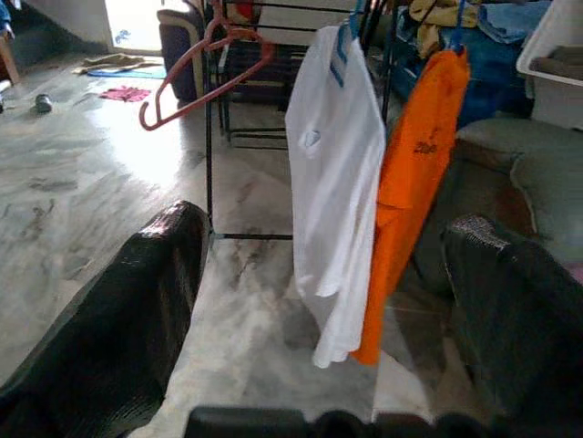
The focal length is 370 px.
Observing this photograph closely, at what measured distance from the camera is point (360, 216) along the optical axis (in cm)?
56.7

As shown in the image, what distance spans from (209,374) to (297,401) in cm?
21.5

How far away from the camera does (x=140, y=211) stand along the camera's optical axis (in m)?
1.324

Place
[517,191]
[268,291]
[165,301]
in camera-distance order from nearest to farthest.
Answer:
[165,301], [517,191], [268,291]

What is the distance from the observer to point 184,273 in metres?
0.081

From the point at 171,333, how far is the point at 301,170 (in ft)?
2.140

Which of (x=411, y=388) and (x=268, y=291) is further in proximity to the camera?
(x=268, y=291)

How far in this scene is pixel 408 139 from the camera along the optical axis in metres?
0.544

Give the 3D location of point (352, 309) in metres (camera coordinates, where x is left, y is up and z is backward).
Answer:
(-0.105, -0.162, -0.644)

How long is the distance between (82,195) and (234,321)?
2.659ft

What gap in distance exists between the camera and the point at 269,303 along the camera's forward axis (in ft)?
3.443

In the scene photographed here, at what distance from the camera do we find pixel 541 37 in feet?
2.762

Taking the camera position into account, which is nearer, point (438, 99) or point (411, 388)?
point (438, 99)

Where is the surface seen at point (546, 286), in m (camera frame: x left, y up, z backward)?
(-0.046, -0.013, -0.067)

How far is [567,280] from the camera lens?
68mm

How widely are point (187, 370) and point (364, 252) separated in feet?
1.824

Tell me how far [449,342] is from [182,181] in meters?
1.108

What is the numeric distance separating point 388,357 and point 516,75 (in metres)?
0.769

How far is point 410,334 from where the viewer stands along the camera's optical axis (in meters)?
1.007

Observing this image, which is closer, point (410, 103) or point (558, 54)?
point (410, 103)

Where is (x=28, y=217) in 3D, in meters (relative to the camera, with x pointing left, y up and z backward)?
(0.890, -0.004, -1.249)

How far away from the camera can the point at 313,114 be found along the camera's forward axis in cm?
67.5

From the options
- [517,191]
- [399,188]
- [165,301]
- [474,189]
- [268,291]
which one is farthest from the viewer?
[268,291]
